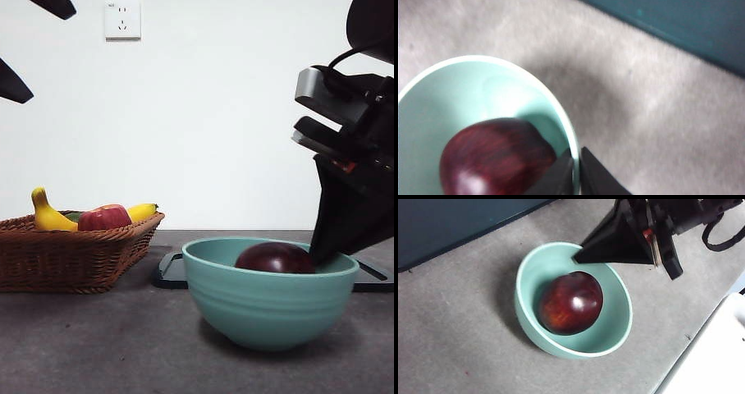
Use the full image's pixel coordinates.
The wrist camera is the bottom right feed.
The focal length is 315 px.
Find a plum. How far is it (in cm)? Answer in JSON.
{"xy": [570, 303], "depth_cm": 29.6}
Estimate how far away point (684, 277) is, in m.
0.462
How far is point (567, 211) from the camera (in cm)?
41.0
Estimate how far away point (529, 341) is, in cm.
32.1
